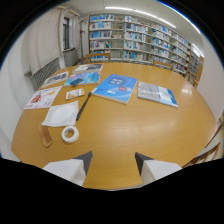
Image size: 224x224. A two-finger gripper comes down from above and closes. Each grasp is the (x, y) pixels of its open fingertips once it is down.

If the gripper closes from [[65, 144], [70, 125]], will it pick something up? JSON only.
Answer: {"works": true}

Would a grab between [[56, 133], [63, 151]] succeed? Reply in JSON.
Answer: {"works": false, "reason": "misses"}

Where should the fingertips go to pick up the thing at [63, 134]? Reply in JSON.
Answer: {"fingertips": [[62, 141], [79, 128]]}

